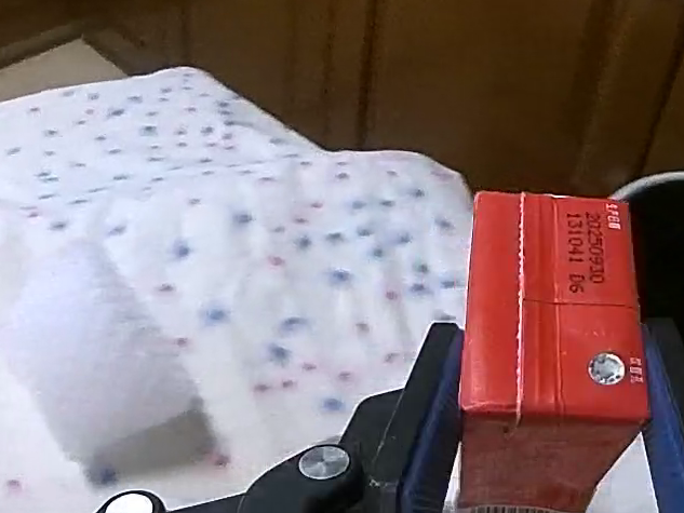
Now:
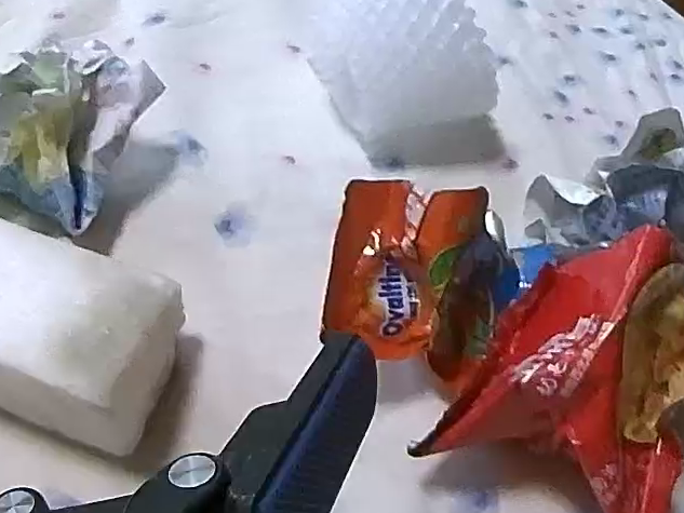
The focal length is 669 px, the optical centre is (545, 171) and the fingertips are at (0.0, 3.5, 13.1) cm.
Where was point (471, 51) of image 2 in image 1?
[146, 356]
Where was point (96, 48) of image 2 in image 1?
out of view
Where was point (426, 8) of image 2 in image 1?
[93, 310]
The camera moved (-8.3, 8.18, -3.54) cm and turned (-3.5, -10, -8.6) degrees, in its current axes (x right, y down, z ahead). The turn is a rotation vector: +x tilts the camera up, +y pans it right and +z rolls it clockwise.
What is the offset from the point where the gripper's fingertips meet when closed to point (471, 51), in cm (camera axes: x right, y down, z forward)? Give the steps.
In image 1: (146, 356)
Lens distortion: too large to triangulate
Estimated depth ~ 25.4 cm
Right of the camera = (x - centre x) * depth / focal length = (471 - 545) * 25.4 / 669 = -2.8 cm
Down from the camera = (y - centre y) * depth / focal length = (51 - 171) * 25.4 / 669 = -4.6 cm
From the fingertips = (right, down, depth) - fingertips = (-2.8, -4.6, 25.4) - (0.0, 3.5, 13.1) = (-2.8, -8.1, 12.3) cm
If I closed now, would that point be between the fingertips? no
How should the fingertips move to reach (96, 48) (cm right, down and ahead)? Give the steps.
In image 1: out of view, so can't triangulate
Estimated depth ~ 20.7 cm
Right of the camera ~ -16.9 cm
Down from the camera ~ -4.6 cm
From the fingertips = (right, down, depth) - fingertips = (-16.9, -4.6, 20.7) - (0.0, 3.5, 13.1) = (-16.9, -8.1, 7.6) cm
If I closed now, would that point be between the fingertips? no
